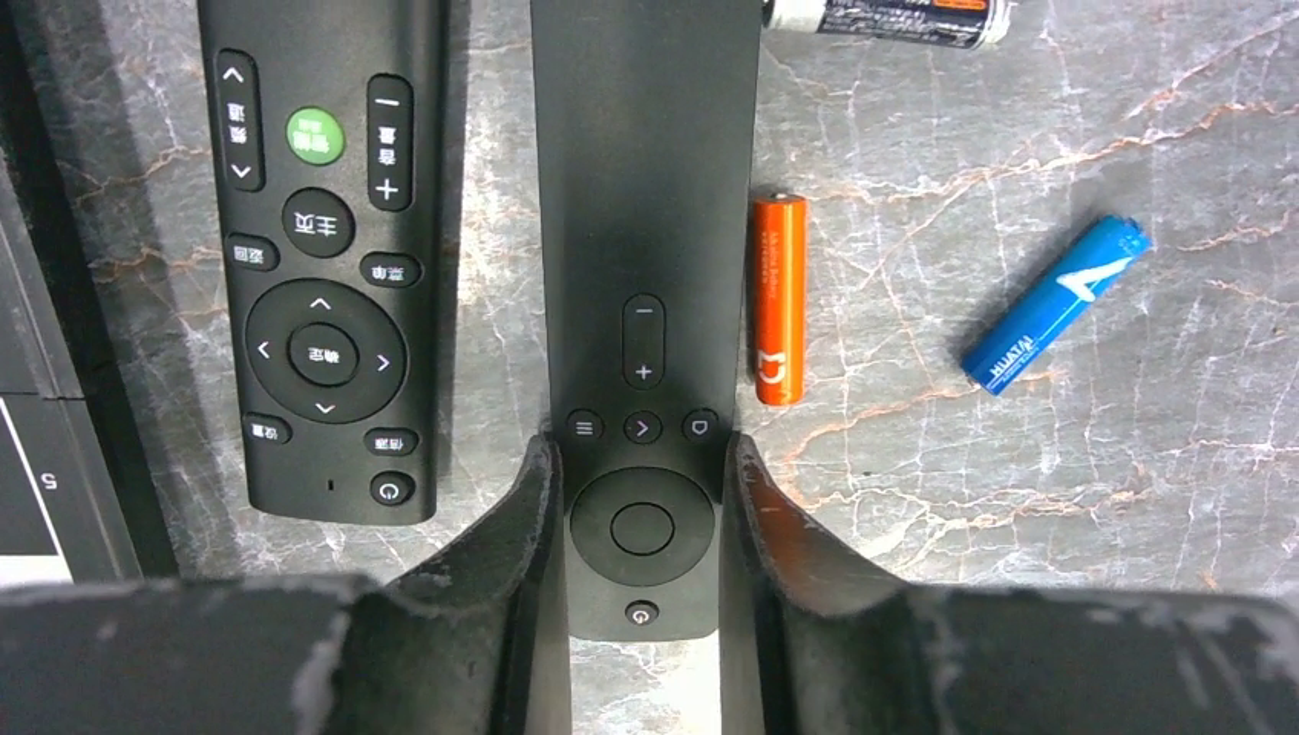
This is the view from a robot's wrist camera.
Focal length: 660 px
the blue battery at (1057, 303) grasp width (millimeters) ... 11
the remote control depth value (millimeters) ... 116
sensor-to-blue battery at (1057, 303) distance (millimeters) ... 135
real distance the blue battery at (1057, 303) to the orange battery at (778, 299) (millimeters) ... 58
